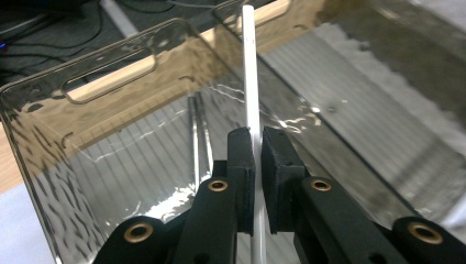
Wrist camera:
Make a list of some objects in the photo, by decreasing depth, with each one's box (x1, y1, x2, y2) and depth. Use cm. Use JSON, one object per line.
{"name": "clear plastic bin", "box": [214, 0, 466, 242], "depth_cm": 28.1}
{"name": "clear plastic bin", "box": [1, 20, 245, 264], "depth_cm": 23.7}

